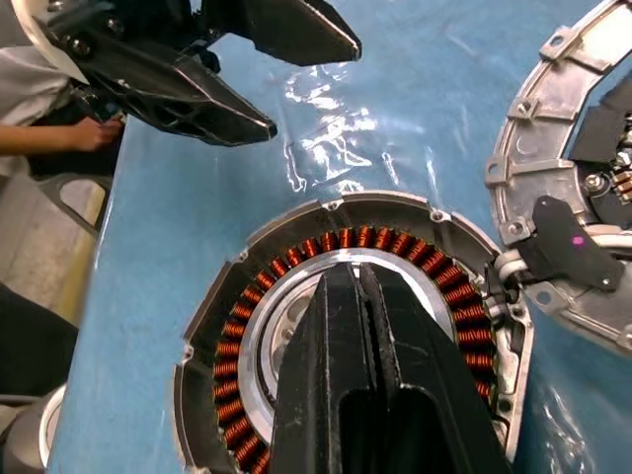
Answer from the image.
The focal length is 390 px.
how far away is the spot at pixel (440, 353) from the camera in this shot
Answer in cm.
It's about 6.5 cm away.
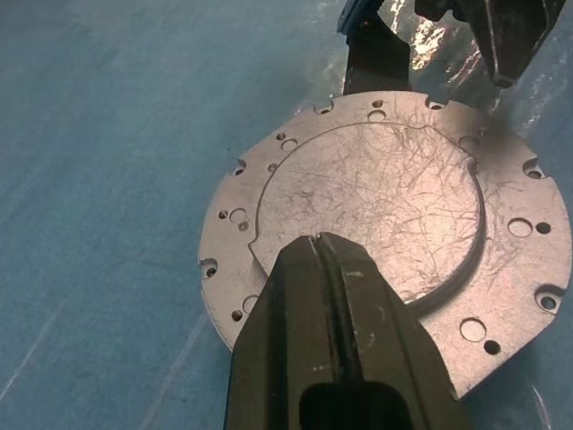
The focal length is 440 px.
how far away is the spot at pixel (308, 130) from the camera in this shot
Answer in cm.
It's about 13.8 cm away.
